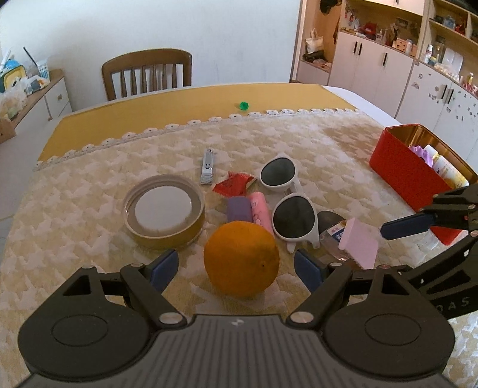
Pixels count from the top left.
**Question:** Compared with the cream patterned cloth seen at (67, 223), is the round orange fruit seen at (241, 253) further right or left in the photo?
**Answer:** right

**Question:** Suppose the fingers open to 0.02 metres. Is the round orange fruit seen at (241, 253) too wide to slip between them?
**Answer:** yes

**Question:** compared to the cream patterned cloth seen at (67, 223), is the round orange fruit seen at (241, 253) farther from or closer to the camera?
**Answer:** closer

